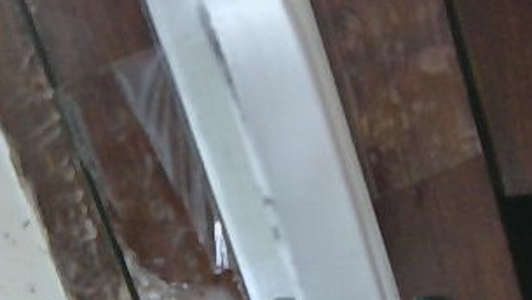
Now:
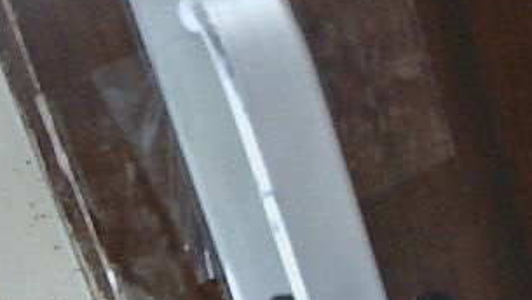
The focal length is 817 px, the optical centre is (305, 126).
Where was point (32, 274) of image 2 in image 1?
out of view
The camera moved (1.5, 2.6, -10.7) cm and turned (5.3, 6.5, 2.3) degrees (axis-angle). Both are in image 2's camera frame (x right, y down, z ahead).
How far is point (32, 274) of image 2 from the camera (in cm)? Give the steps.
Match in image 1: out of view, so can't triangulate
Estimated depth ~ 26.6 cm
